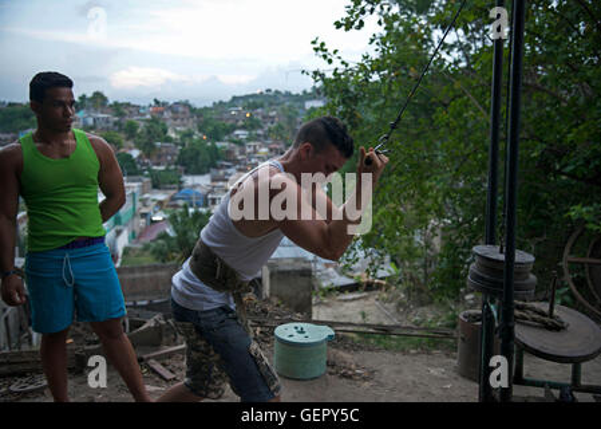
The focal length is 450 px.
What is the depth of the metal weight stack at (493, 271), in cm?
224.8
